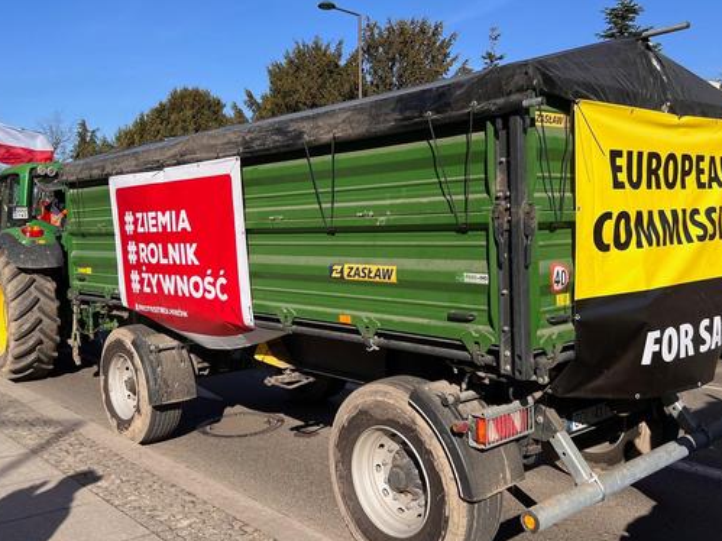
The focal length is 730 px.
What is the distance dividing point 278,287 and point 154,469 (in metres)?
1.80

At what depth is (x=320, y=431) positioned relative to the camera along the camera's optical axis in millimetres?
6411

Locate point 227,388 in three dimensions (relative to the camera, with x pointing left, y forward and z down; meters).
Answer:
(1.48, 8.06, 1.31)

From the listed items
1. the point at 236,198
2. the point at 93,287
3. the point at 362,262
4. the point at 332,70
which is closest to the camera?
the point at 362,262

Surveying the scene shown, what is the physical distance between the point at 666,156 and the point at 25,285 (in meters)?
6.61

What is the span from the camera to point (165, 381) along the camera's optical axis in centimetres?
564

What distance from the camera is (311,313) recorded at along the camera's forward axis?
4.42m

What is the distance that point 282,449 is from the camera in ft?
19.5

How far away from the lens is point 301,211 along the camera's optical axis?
14.4 ft

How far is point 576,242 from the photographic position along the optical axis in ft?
11.5

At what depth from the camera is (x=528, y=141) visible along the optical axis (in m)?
3.24

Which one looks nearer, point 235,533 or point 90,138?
point 235,533

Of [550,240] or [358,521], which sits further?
[358,521]

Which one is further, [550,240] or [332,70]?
[332,70]

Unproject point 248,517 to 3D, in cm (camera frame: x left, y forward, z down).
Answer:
(69, 447, 151)

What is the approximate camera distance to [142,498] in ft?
15.4

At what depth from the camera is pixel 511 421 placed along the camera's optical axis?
3.61 metres

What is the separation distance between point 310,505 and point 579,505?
6.27 feet

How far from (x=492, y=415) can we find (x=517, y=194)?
1.06 m

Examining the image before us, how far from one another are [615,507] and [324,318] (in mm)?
2206

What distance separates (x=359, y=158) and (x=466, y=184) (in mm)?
738

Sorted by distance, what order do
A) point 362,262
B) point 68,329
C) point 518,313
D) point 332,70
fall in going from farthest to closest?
1. point 332,70
2. point 68,329
3. point 362,262
4. point 518,313

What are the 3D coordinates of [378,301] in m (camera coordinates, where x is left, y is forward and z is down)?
(-0.09, 4.00, 0.17)
